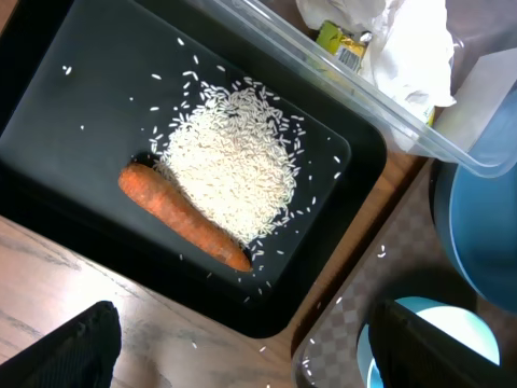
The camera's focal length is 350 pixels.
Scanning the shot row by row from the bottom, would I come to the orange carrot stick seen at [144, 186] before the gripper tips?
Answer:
No.
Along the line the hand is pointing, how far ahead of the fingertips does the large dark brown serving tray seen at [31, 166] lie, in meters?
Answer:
0.178 meters.
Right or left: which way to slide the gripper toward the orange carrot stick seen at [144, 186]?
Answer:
It's left for the orange carrot stick seen at [144, 186].
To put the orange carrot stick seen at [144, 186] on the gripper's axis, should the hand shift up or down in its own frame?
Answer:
To aim directly at the orange carrot stick seen at [144, 186], the end effector must shift, in its own frame, down.
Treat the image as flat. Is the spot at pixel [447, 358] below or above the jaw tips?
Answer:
The spot at pixel [447, 358] appears below the jaw tips in the image.
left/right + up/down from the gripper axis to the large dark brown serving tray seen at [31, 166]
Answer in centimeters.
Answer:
To line the gripper up with the large dark brown serving tray seen at [31, 166] in its own frame, it should move 16.1 centimeters left and 2.6 centimeters down.
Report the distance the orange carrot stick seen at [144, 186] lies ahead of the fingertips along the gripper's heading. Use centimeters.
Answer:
Close to 15.8 centimeters.
